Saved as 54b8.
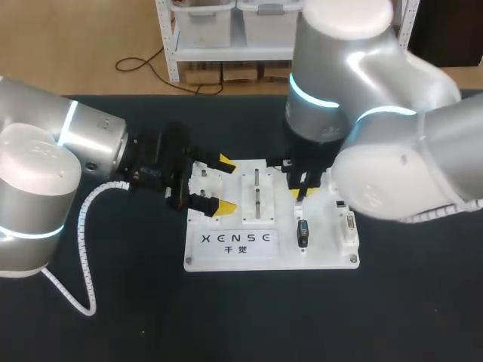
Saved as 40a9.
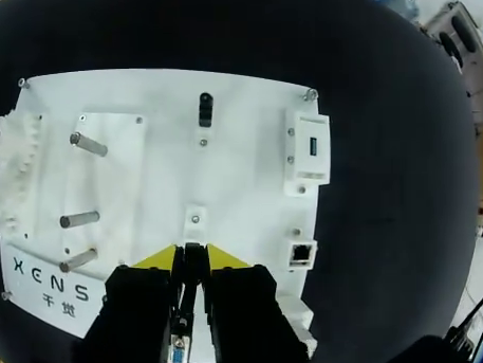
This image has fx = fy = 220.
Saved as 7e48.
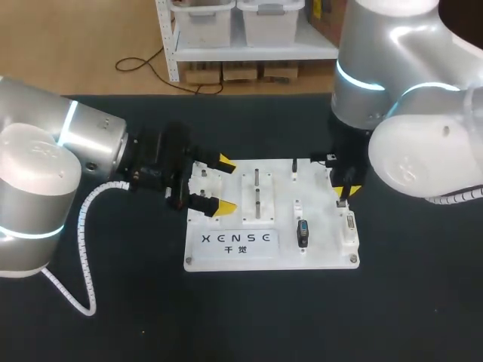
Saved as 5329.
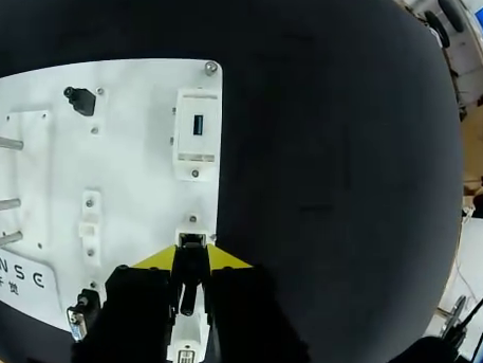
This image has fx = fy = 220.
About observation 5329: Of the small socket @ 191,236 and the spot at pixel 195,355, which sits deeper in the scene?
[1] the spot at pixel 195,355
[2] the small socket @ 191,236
2
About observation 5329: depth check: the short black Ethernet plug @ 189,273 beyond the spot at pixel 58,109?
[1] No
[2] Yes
1
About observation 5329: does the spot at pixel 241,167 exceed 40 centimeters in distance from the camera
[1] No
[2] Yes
1
